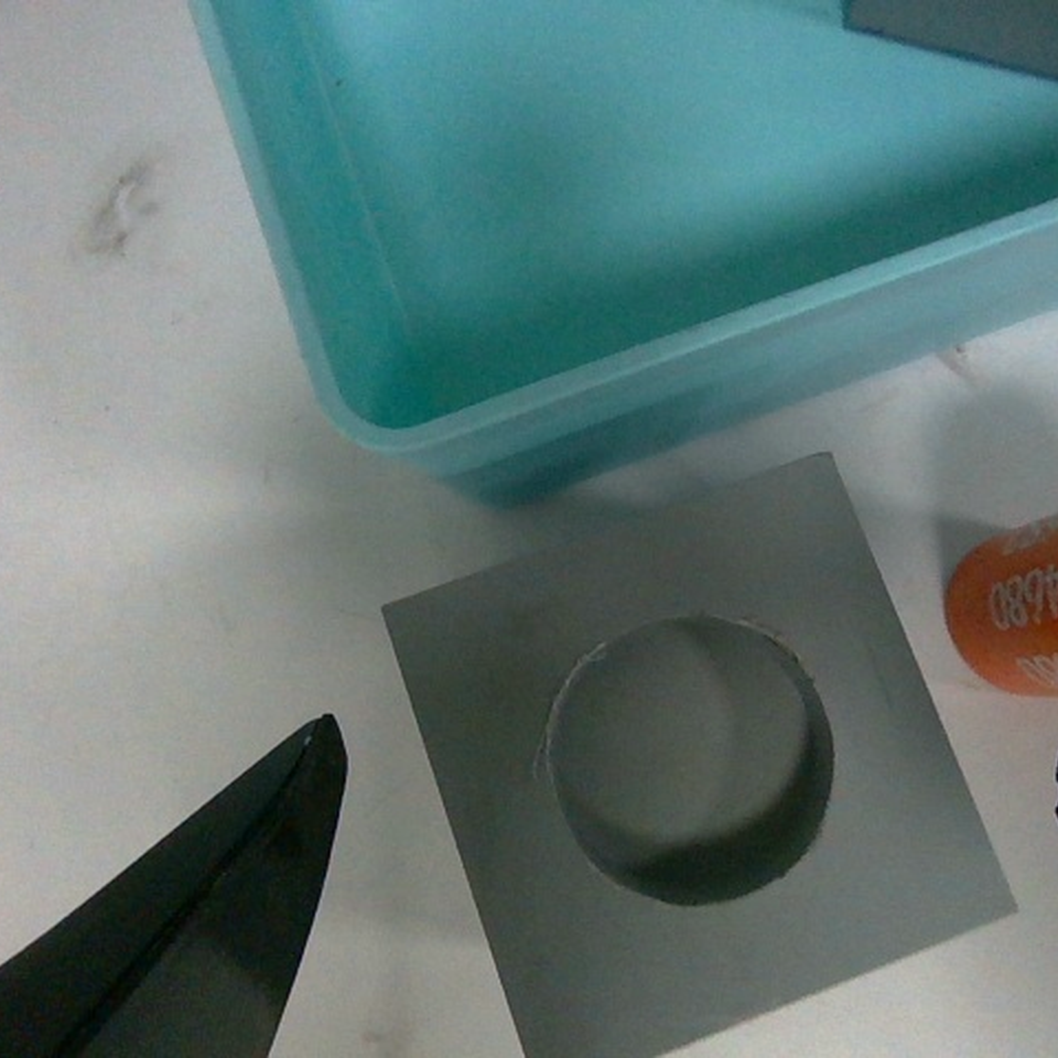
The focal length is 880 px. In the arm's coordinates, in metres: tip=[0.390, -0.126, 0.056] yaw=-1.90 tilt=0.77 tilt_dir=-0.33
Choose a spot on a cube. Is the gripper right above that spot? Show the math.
Cube: at (693, 763)
Spot straight below the gripper: (644, 743)
Offset right in the picture: about 0.009 m
Offset up in the picture: about -0.003 m
Picture right, in the arm's axes = (cos(yaw), sin(yaw)) = (cos(-1.90), sin(-1.90)) = (-0.323, -0.946)
Picture up, in the arm's axes = (-sin(yaw), cos(yaw)) = (0.946, -0.323)
Move = offset right * picture right + offset up * picture up = 0.009 * (-0.323, -0.946) + (-0.003) * (0.946, -0.323) = (-0.006, -0.008) m
New position = tip + move = (0.390, -0.126) + (-0.006, -0.008) = (0.384, -0.134) m
Distance to move = sqrt((-0.006)^2 + (-0.008)^2) = 0.010 m
Lined up (within 0.02 m)? 0.010 < 0.02, so yes
